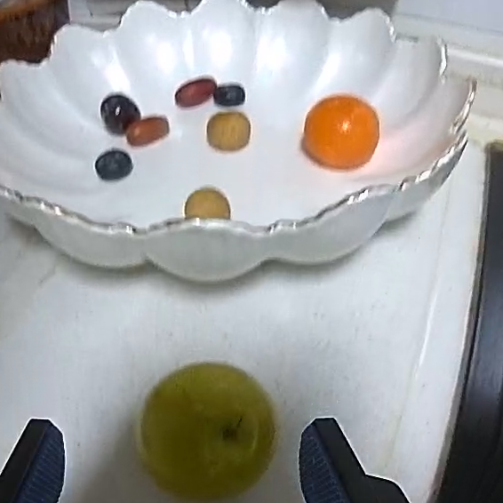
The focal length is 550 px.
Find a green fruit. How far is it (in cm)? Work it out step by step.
Location: (207, 443)
Edges: (203, 362), (211, 501)
Span in the image = √((211 - 203)² + (501 - 362)²) = 139 px
Real span ≈ 4.5 cm
Distance = focal length × real span / span in the image = 550 × 4.5 / 139 = 17.8 cm
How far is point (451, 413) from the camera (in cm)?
19.6
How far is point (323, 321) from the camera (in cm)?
24.0
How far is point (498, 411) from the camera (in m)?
0.190
